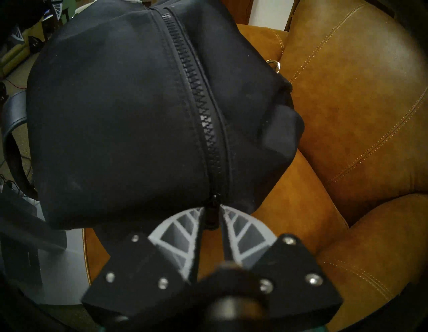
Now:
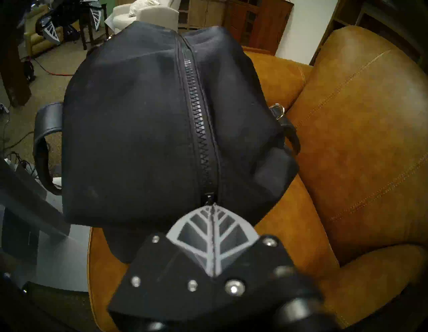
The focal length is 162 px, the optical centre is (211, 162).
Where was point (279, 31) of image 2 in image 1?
[247, 6]
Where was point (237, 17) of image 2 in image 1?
out of view
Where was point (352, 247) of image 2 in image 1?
[357, 203]
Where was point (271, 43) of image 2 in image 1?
[241, 19]
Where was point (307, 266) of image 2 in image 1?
[317, 229]
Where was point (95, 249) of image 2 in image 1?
[92, 254]
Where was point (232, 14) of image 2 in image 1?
out of view
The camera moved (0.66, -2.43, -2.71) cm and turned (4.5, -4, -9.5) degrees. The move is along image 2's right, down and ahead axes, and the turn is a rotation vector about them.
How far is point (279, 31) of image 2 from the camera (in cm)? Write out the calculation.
In image 1: (247, 6)
Lens distortion: too large to triangulate
Estimated depth ≈ 196.9 cm
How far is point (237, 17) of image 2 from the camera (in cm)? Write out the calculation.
In image 1: out of view, so can't triangulate
Estimated depth ≈ 233.3 cm
